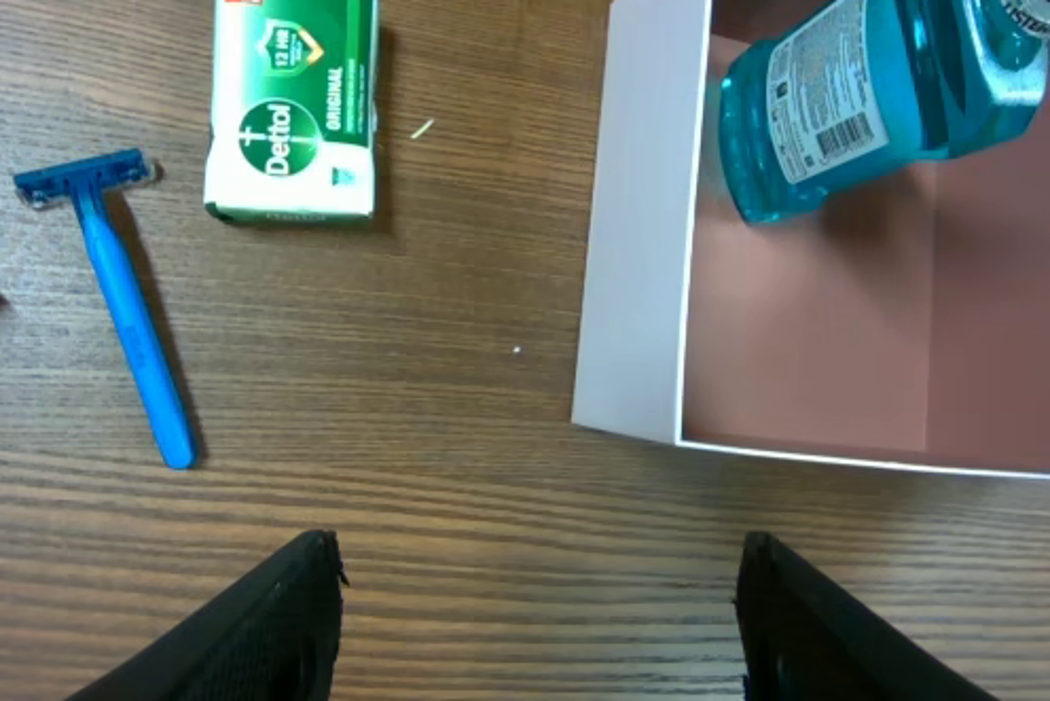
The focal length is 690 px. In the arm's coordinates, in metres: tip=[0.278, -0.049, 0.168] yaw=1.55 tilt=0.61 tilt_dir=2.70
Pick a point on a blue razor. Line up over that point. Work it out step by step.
Blue razor: at (79, 181)
Going straight down, the gripper lands at: (411, 450)
Offset right in the picture ≈ -0.117 m
Offset up in the picture ≈ 0.094 m
Picture right, in the arm's axes = (cos(yaw), sin(yaw)) = (cos(1.55), sin(1.55)) = (0.021, 1.000)
Picture up, in the arm's axes = (-sin(yaw), cos(yaw)) = (-1.000, 0.021)
Move = offset right × picture right + offset up × picture up = -0.117 × (0.021, 1.000) + 0.094 × (-1.000, 0.021) = (-0.096, -0.115) m
Target = tip + move = (0.278, -0.049) + (-0.096, -0.115) = (0.182, -0.164) m
Distance to move = √((-0.096)² + (-0.115)²) = 0.150 m
Lined up before the move (within 0.02 m)? 0.150 ≥ 0.02, so no
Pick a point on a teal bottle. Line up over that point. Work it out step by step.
Teal bottle: at (896, 83)
Going straight down, the gripper lands at: (411, 450)
Offset right in the picture ≈ 0.142 m
Offset up in the picture ≈ 0.124 m
Picture right, in the arm's axes = (cos(yaw), sin(yaw)) = (cos(1.55), sin(1.55)) = (0.021, 1.000)
Picture up, in the arm's axes = (-sin(yaw), cos(yaw)) = (-1.000, 0.021)
Move = offset right × picture right + offset up × picture up = 0.142 × (0.021, 1.000) + 0.124 × (-1.000, 0.021) = (-0.121, 0.145) m
Target = tip + move = (0.278, -0.049) + (-0.121, 0.145) = (0.157, 0.096) m
Distance to move = √((-0.121)² + 0.145²) = 0.189 m
Lined up before the move (within 0.02 m)? 0.189 ≥ 0.02, so no
